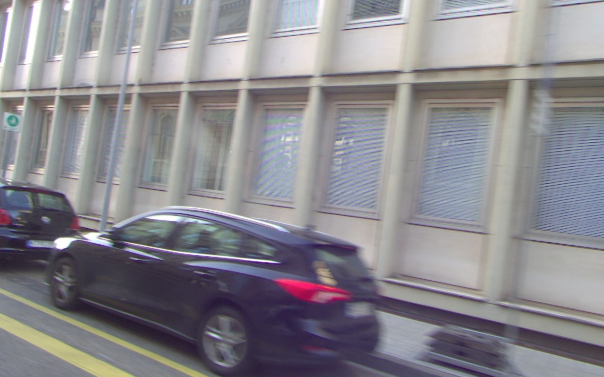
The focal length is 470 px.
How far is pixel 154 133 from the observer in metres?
13.1

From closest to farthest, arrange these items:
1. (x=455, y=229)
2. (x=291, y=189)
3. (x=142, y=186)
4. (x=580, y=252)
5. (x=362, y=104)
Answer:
(x=580, y=252), (x=455, y=229), (x=362, y=104), (x=291, y=189), (x=142, y=186)

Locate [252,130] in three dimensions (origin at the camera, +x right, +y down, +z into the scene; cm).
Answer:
(-113, -128, 1085)

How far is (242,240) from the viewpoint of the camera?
4657 mm

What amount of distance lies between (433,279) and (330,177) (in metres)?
2.86

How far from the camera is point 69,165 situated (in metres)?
15.0

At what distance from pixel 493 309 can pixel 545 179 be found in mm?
2193

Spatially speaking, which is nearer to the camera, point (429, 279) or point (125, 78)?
point (429, 279)

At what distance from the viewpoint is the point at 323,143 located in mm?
9763

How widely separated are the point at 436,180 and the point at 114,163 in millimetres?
8699

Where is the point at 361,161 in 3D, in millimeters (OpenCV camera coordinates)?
(1185, -506, 9271)

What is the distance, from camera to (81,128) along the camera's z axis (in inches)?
583

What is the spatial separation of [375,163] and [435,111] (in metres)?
1.45

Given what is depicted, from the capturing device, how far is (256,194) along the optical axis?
10638 mm

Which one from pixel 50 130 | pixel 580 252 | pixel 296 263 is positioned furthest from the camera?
pixel 50 130

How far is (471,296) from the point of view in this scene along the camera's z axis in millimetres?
7484

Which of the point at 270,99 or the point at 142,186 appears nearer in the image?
the point at 270,99

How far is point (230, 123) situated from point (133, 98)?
3.38 metres

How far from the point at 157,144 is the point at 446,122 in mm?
8368

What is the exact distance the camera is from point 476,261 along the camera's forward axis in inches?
306

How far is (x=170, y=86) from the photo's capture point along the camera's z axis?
12.1 meters

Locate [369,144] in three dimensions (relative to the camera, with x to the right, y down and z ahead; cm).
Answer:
(133, -83, 922)

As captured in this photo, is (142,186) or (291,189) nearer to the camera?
(291,189)
